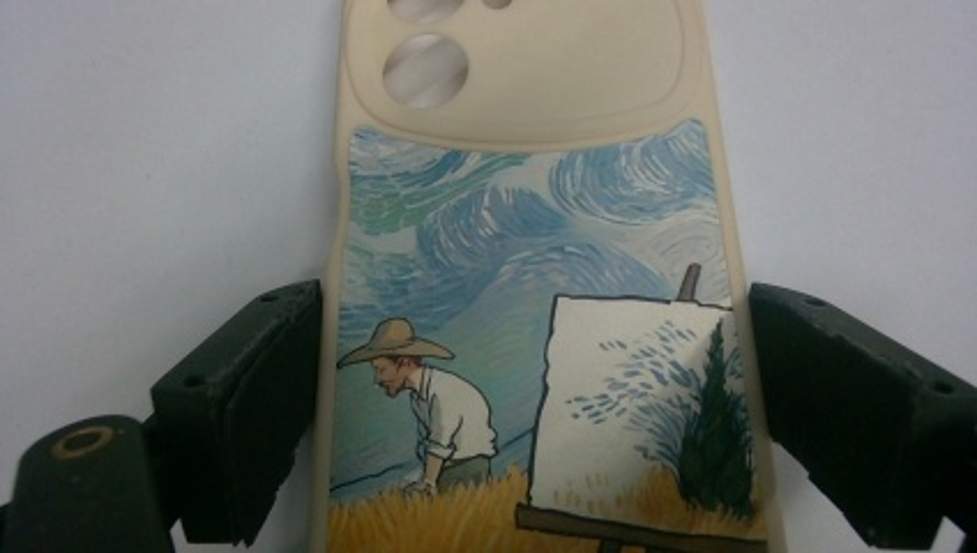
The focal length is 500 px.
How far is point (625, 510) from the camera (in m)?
0.075
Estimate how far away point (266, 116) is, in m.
0.120
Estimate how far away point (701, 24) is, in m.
0.111
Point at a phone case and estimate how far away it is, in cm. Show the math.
Location: (540, 422)
Edges: (326, 276), (743, 276)
Size in the image = 743 - 326 = 417 px
Physical size ~ 7.2 cm
Depth = focal length * physical size / size in the image = 500 * 7.2 / 417 = 8.6 cm
